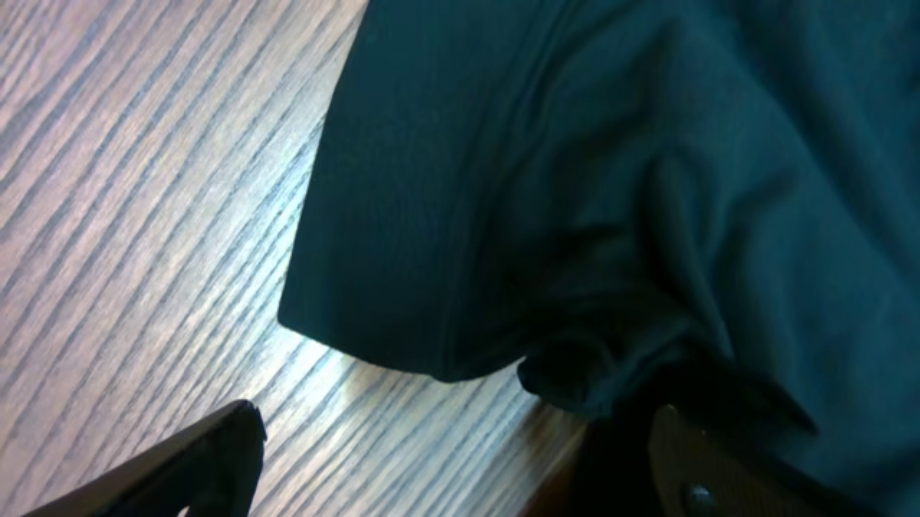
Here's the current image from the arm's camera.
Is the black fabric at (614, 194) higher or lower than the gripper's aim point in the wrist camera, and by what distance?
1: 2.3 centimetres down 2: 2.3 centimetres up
2
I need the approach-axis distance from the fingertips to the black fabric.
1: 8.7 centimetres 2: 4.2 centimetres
1
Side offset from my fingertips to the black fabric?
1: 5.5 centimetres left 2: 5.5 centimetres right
2
